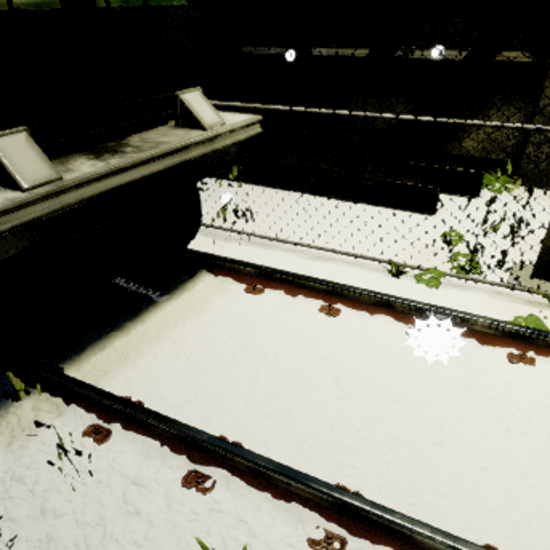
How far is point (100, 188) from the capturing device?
2964 millimetres

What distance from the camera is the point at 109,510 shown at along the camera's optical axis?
248 centimetres

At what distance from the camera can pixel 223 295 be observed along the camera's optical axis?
456 cm

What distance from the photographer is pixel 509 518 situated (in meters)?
2.66

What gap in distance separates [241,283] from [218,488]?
7.81 feet

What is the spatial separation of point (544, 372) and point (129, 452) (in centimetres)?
286

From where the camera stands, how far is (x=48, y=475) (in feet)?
8.66

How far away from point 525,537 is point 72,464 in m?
2.26

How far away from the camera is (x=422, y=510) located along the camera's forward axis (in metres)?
2.66

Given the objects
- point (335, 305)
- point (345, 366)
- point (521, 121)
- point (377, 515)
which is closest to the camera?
point (377, 515)

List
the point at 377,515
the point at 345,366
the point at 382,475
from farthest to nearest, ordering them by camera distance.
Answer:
the point at 345,366
the point at 382,475
the point at 377,515

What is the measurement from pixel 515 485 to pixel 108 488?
219 centimetres

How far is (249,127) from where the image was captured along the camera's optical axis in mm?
4349

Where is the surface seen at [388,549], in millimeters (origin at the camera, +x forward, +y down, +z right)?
(2411, 1291, 521)

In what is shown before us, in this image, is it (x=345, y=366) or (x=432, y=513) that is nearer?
(x=432, y=513)

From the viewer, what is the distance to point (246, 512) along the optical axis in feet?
8.25

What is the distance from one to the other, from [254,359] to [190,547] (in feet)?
5.20

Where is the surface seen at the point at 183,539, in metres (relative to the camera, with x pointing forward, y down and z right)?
(2.38, 1.30, -0.45)

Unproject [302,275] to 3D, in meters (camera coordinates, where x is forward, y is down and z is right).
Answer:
(4.59, 0.01, 0.21)

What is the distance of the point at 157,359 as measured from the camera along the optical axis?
11.9 feet

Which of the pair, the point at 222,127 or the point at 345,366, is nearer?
the point at 345,366

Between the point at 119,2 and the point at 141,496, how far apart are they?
10.2ft
